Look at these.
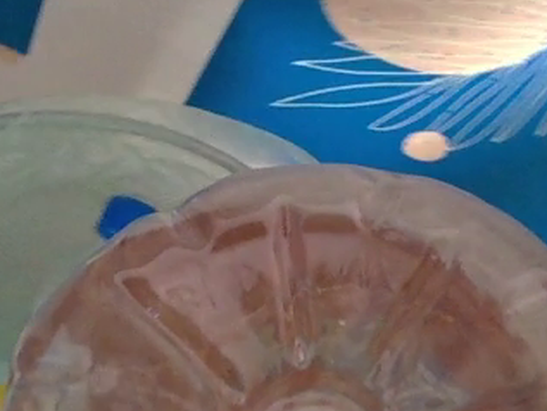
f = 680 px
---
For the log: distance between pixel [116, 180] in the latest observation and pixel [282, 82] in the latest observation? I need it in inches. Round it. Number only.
8

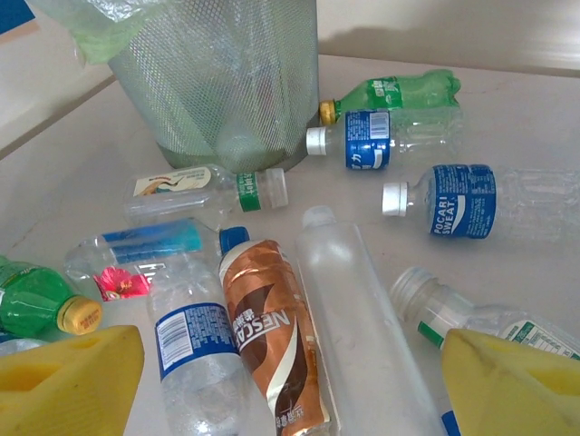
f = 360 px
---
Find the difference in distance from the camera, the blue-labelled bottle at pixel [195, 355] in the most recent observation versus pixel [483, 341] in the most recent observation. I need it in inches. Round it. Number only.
6

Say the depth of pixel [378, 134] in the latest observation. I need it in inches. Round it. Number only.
14

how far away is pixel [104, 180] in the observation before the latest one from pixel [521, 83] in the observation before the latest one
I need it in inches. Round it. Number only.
12

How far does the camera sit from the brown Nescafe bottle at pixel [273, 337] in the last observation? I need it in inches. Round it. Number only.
9

